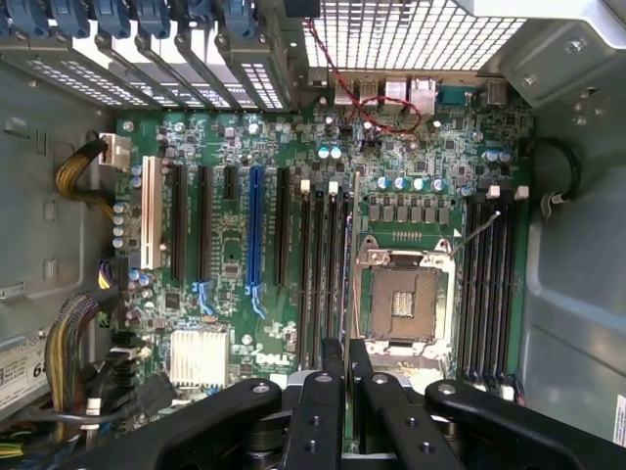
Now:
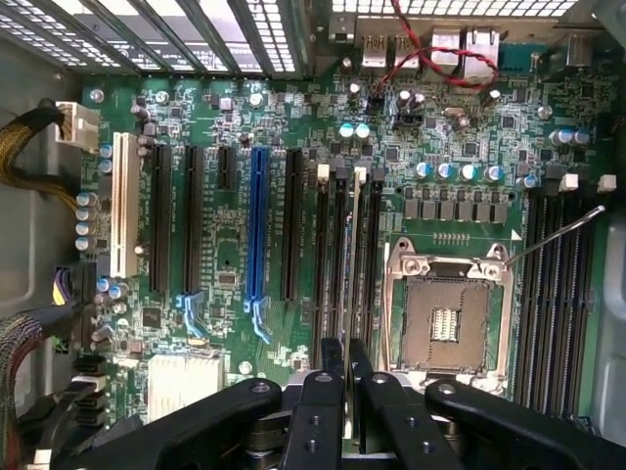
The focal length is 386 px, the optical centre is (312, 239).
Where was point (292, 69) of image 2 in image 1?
[281, 106]
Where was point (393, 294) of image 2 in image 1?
[362, 280]
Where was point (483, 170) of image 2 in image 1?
[430, 182]
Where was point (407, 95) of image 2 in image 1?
[369, 125]
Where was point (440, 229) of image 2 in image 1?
[398, 229]
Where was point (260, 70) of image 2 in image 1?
[256, 106]
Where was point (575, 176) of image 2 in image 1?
[497, 187]
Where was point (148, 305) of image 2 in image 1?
[169, 290]
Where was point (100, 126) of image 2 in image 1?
[130, 150]
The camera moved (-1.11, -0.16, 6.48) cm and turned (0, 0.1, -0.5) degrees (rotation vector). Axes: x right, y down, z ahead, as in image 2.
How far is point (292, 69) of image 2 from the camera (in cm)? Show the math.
In image 1: (281, 106)
Lens distortion: small
With the camera's turn undone = (281, 106) rotated by (0, -0.1, 0.5) degrees = (281, 106)
Parallax in y = 106 - 69 = 37 px
Pixels from centre = 106 - 239 = -133 px
Depth = (focal length * move down - pixels from centre * move ahead) / parallax = (386 * (-0.16) - (-133) * 6.48) / 37 = (-61.76 - (-861.84)) / 37 = 800.08 / 37 = 21.6 cm
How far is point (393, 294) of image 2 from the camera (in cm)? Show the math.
In image 1: (362, 280)
Lens distortion: small
With the camera's turn undone = (362, 280) rotated by (0, -0.1, 0.5) degrees = (361, 280)
Parallax in x = 361 - 393 = -32 px
Pixels from centre = 361 - 312 = 49 px
Depth = (focal length * move right - pixels from centre * move ahead) / parallax = (386 * (-1.11) - 49 * 6.48) / (-32) = (-428.46 - 317.52) / (-32) = -745.98 / (-32) = 23.3 cm
